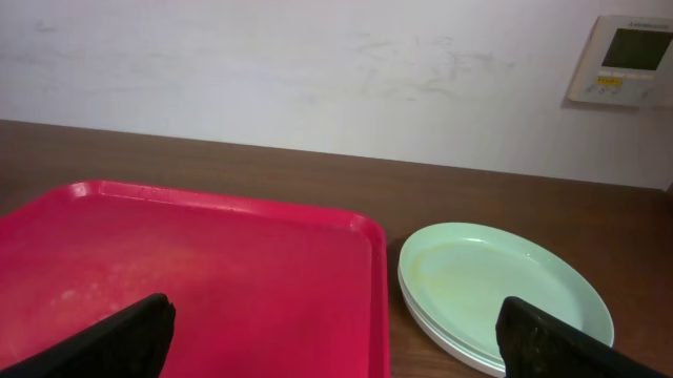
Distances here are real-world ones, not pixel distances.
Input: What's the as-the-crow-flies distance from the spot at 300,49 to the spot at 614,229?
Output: The distance is about 54.1 cm.
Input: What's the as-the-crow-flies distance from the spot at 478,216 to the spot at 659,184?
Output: The distance is about 41.8 cm.
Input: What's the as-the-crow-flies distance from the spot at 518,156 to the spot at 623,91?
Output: The distance is about 17.6 cm.
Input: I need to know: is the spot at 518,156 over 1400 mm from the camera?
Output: No.
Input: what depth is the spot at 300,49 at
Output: 55.2 cm.
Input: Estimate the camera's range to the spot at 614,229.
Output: That's 48.2 cm.
